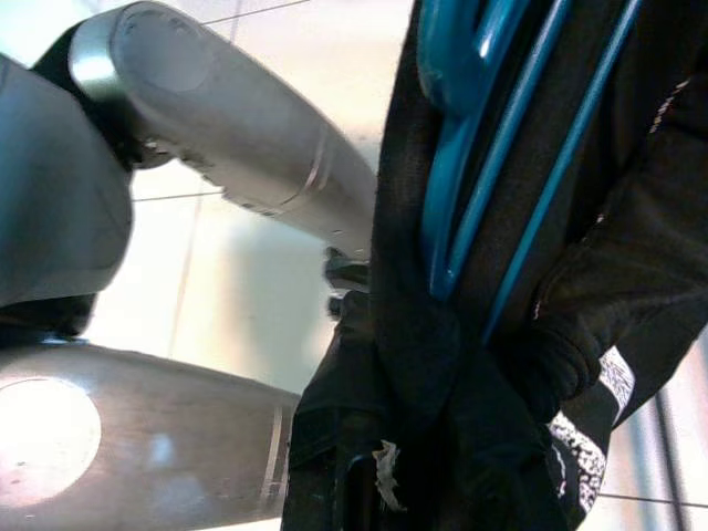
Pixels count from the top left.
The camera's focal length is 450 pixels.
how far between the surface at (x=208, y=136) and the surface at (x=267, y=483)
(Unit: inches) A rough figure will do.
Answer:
About 8 inches.
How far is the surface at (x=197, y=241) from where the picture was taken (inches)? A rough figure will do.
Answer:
About 36 inches.
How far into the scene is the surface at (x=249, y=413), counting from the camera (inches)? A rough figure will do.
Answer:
About 9 inches.
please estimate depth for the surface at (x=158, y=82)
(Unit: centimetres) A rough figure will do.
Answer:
About 25 centimetres.
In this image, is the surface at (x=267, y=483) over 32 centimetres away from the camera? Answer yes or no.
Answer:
No.
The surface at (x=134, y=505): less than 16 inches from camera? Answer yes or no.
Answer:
Yes.
